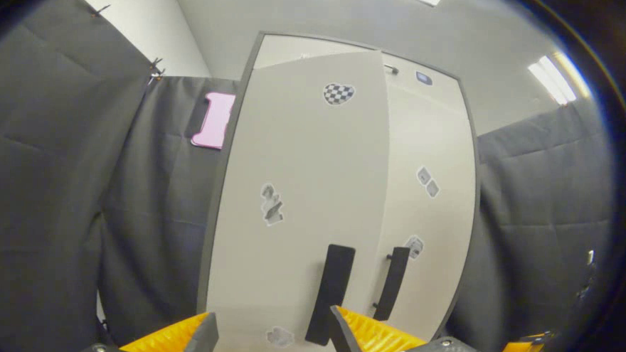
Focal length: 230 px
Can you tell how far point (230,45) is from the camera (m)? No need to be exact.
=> 1.86 metres
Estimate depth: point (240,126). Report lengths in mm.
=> 382 millimetres
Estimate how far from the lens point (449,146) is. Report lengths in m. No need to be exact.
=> 0.44 metres
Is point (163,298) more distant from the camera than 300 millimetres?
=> Yep
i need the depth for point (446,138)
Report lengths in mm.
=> 448 millimetres
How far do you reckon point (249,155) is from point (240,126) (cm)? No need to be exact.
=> 7 centimetres
